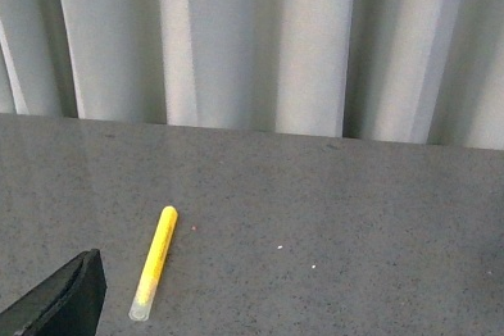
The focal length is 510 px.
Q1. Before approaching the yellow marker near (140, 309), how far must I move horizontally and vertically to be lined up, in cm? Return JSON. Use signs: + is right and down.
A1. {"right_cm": -10.4, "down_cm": 23.6}

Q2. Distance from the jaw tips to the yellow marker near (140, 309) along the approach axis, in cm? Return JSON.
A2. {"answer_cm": 21.9}

